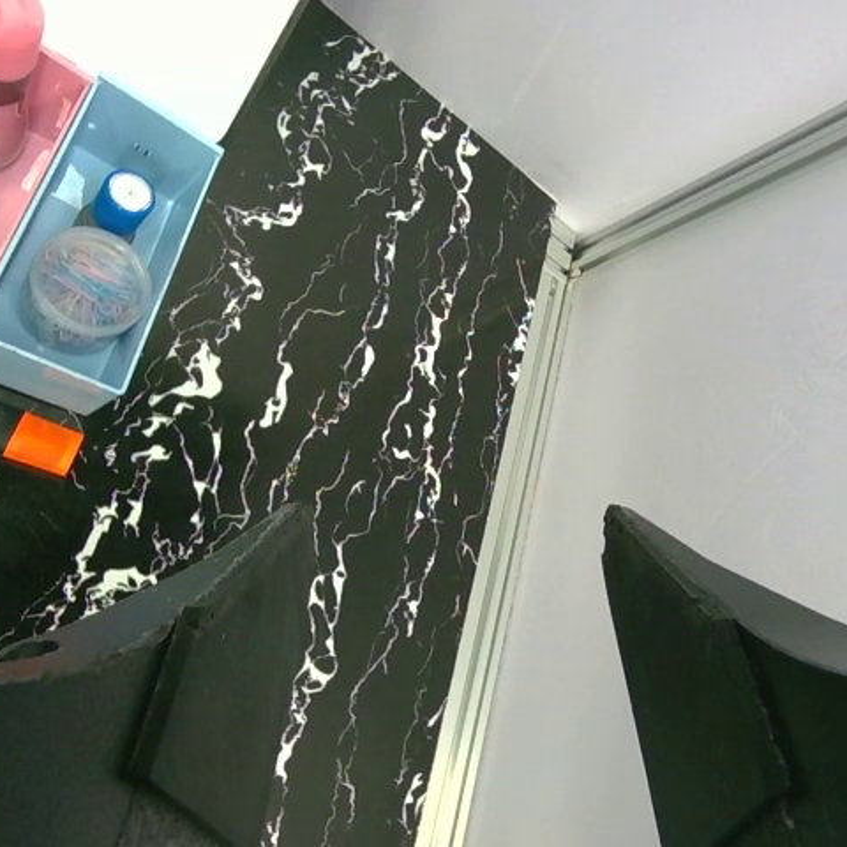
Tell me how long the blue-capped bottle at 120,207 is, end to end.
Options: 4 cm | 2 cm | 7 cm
4 cm
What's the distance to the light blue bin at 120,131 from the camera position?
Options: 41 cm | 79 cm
41 cm
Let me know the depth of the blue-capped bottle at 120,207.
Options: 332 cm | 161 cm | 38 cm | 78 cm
38 cm
